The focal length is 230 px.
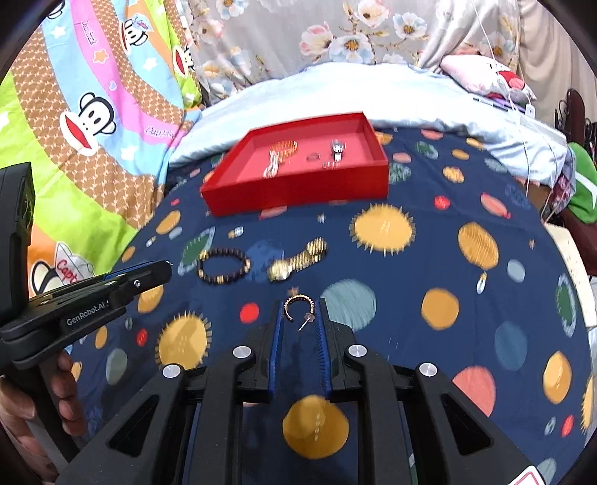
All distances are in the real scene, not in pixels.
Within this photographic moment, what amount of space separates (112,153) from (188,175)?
25.8 centimetres

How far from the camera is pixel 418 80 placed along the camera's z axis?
690 mm

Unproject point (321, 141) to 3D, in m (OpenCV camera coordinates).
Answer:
(0.042, -0.213, 0.414)

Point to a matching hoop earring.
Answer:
(298,297)

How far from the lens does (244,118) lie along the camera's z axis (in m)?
0.557

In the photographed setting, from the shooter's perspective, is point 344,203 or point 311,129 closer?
point 344,203

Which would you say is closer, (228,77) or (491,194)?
(491,194)

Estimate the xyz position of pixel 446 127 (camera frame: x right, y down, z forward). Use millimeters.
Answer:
(307, -260, 359)

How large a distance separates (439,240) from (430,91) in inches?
27.93

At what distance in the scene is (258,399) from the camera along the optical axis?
6.1 cm

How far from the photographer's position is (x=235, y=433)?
42mm

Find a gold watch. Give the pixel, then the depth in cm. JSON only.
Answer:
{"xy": [282, 269], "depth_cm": 22.3}

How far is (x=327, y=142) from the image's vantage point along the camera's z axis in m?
0.408

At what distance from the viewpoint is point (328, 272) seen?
0.699 ft

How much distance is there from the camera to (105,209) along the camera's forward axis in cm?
37.7

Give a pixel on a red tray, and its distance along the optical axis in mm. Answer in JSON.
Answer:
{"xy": [298, 190], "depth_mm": 268}

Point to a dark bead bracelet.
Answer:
(220,280)

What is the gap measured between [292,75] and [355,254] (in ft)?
3.884

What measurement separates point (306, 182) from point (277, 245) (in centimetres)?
8.0

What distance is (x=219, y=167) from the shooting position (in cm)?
32.7

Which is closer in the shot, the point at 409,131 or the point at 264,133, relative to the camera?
the point at 409,131

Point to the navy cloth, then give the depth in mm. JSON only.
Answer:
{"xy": [429, 261], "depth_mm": 193}
